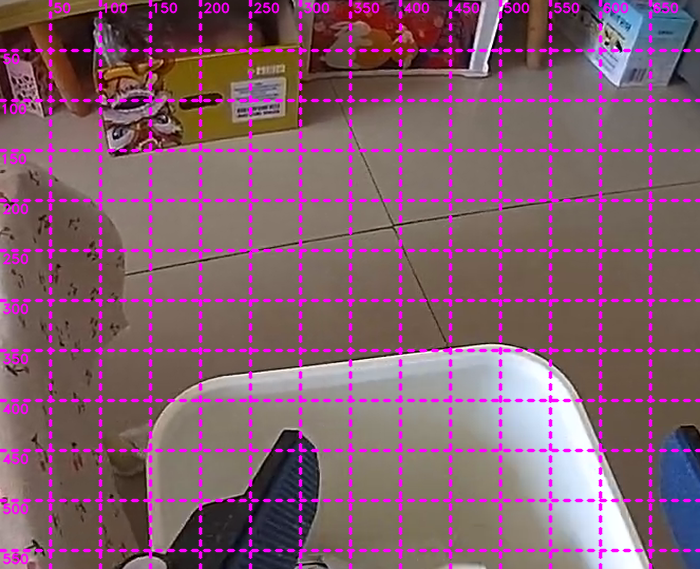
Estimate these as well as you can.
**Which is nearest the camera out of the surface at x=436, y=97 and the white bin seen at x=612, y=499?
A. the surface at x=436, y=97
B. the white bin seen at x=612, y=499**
B.

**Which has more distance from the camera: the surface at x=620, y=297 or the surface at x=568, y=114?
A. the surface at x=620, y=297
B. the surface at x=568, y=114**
B.

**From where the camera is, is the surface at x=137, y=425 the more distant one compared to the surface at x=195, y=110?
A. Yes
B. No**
B.

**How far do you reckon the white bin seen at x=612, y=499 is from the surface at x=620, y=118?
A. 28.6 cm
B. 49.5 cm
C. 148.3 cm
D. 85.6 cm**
D.

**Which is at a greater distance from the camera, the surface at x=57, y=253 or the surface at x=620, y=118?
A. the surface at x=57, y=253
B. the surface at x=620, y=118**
B.

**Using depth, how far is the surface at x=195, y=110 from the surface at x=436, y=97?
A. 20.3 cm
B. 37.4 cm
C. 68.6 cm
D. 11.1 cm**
B.

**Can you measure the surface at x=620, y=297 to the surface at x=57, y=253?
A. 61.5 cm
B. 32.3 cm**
A.

